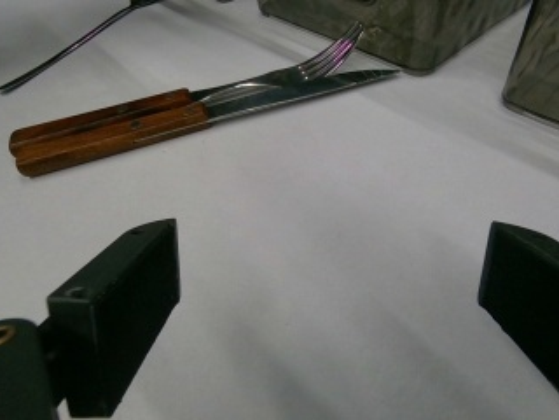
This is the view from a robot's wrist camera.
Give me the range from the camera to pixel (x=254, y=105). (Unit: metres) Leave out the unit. 0.201
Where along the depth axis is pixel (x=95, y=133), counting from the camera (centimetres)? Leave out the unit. 19.8
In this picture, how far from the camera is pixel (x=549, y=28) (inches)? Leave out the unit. 6.0
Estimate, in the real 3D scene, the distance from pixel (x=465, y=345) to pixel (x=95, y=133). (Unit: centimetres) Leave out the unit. 19.1
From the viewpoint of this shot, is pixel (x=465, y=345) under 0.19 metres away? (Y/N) Y
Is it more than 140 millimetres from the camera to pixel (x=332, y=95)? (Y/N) Y
